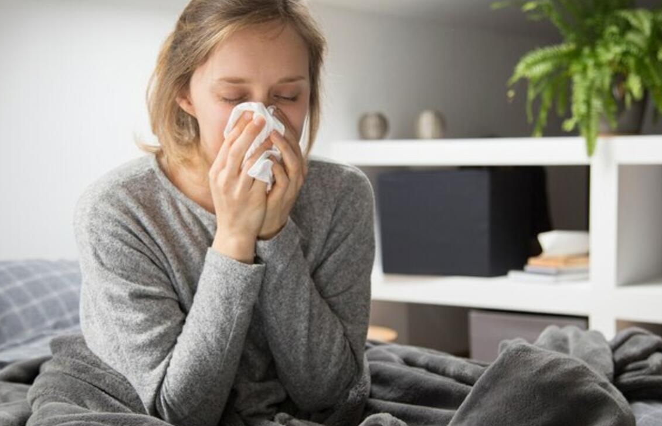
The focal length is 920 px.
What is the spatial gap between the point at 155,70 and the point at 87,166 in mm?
1382

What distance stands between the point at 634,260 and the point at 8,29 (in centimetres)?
199

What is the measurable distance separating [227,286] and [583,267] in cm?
199

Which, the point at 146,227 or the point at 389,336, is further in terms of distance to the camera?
the point at 389,336

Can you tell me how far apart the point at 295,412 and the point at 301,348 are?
0.42 feet

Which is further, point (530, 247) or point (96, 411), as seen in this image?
point (530, 247)

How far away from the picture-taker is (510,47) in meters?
4.31

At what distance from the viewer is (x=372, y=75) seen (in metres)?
3.65

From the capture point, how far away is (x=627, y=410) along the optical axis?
1190 millimetres

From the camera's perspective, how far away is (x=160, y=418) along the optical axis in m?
1.26

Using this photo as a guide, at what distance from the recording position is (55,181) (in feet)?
8.80

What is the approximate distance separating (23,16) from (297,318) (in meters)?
1.66

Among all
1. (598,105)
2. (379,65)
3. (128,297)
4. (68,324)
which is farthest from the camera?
(379,65)

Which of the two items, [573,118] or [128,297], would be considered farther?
[573,118]

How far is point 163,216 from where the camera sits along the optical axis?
53.7 inches

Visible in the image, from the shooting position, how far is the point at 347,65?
3520mm

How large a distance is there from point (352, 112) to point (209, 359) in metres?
2.44

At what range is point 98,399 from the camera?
1.30 metres

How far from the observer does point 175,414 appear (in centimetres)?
123

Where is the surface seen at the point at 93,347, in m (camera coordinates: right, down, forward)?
(-0.36, 0.20, 1.37)

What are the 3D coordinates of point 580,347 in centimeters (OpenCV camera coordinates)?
(43, 23, 159)

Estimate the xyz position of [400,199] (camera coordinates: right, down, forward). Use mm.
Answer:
(240, -45, 3164)

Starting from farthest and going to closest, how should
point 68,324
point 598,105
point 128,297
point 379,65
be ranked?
1. point 379,65
2. point 598,105
3. point 68,324
4. point 128,297
